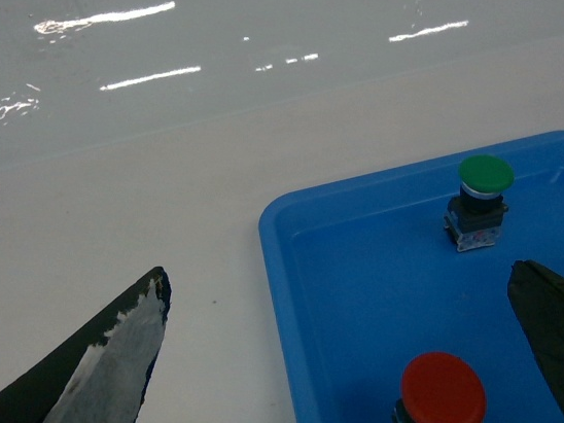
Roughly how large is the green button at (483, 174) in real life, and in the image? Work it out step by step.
Physical span ~ 3.7 cm
Edges: (459, 174), (513, 174)
Apparent span = 513 - 459 = 54 px
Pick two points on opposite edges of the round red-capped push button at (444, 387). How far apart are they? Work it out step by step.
Physical span ~ 3.6 cm
Edges: (401, 387), (482, 387)
Apparent span = 482 - 401 = 81 px
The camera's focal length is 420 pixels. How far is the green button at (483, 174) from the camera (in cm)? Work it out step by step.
Depth = focal length * physical span / apparent span = 420 * 3.7 / 54 = 28.8 cm
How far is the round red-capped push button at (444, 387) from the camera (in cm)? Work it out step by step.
Depth = focal length * physical span / apparent span = 420 * 3.6 / 81 = 18.7 cm
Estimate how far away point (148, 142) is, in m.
0.509
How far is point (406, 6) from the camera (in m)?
0.541
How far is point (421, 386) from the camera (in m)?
0.193
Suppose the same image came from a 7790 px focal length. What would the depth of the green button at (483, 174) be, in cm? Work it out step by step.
Depth = focal length * physical span / apparent span = 7790 * 3.7 / 54 = 533.8 cm
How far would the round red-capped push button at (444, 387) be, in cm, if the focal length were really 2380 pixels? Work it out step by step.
Depth = focal length * physical span / apparent span = 2380 * 3.6 / 81 = 105.8 cm
